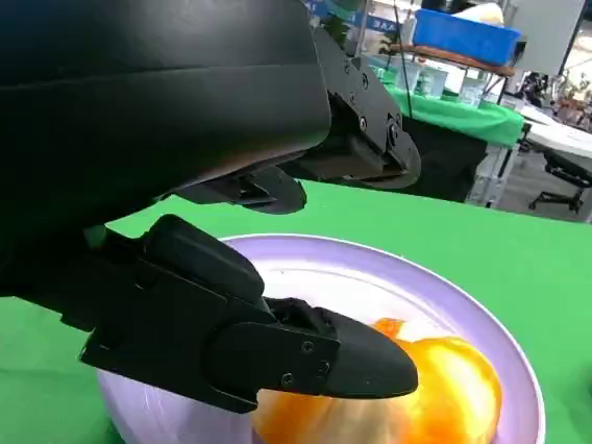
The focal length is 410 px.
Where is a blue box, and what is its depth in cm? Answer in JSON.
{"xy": [490, 44], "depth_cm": 92.0}
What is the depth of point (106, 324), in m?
0.083
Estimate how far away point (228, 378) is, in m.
0.095
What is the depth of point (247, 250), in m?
0.260
